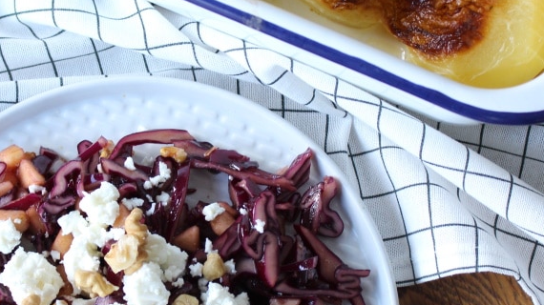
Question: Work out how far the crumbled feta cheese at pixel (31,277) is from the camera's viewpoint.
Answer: around 67.6 centimetres

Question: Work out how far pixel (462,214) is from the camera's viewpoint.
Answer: around 72.0 centimetres

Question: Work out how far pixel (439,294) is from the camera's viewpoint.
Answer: around 73.5 centimetres

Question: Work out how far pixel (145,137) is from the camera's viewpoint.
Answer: around 71.6 centimetres

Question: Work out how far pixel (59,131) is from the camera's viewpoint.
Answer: around 73.7 centimetres

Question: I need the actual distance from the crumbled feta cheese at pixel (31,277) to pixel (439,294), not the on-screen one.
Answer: around 21.5 centimetres

